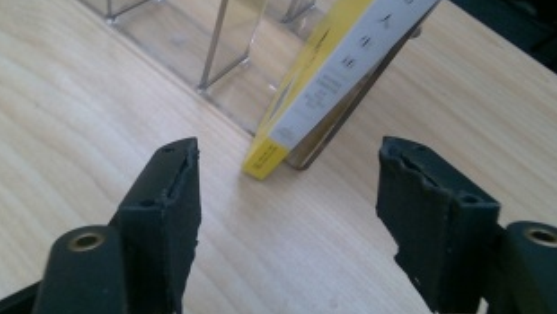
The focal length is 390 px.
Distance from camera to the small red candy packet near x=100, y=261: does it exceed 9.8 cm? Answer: no small red candy packet in view
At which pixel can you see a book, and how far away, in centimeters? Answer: x=354, y=49, 14 cm
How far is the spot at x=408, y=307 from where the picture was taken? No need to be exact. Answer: ~21 cm
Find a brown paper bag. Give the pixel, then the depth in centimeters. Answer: can't see any brown paper bag
